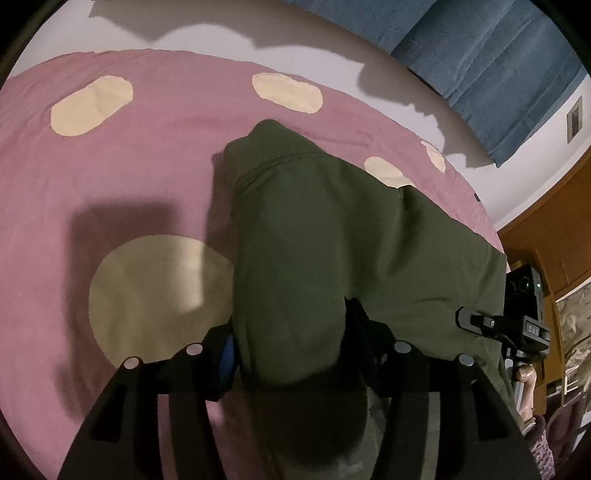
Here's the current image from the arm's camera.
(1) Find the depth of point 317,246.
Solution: Around 10.6 centimetres.
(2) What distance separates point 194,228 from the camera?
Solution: Around 12.8 centimetres.
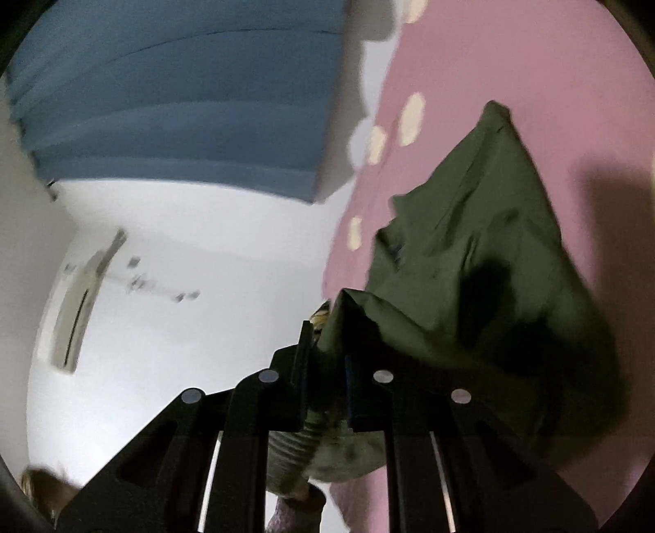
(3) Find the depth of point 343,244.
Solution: Around 87.3 centimetres.
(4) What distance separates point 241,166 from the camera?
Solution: Around 84.7 centimetres.
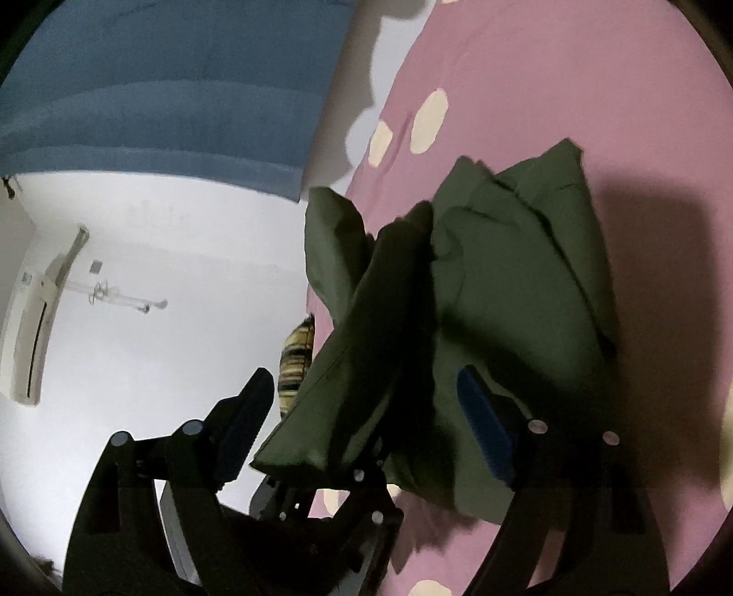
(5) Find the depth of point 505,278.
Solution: Around 14.4 centimetres.
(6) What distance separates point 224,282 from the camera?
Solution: Around 133.4 centimetres.
